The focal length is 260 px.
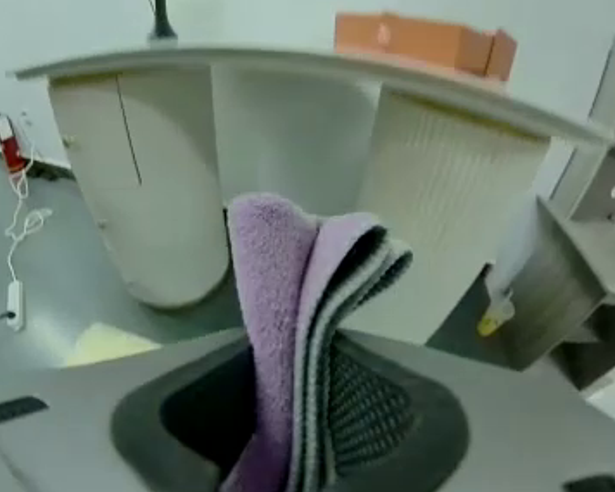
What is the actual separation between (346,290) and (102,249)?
1.254 metres

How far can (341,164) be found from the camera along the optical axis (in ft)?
2.842

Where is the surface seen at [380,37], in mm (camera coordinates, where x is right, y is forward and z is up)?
(115, 301, 302)

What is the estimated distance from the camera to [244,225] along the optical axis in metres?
0.094

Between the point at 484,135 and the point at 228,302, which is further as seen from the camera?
the point at 228,302

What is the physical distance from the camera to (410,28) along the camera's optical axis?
266mm

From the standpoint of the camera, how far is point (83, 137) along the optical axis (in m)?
0.385

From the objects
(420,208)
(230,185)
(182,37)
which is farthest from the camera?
(230,185)

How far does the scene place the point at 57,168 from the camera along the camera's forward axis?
121.3 cm

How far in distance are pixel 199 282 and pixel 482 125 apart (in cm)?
82.6

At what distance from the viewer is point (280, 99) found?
0.747 metres

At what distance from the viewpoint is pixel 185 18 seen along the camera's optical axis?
23.81 inches

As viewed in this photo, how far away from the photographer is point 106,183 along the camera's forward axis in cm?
46.5

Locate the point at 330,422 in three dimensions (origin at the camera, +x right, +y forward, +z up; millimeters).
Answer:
(10, 99, -72)

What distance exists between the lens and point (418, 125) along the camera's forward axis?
28.9 cm

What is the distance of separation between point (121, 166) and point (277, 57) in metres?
0.420

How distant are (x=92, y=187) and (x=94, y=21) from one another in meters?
0.867

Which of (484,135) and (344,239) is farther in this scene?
(484,135)

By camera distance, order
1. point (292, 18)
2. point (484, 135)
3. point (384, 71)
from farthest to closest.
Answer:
point (292, 18)
point (484, 135)
point (384, 71)

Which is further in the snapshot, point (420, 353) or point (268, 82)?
point (268, 82)

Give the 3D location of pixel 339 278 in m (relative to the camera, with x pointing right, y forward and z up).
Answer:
(0.012, 0.101, -0.013)

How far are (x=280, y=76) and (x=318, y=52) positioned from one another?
1.946ft

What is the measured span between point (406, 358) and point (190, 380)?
65 mm
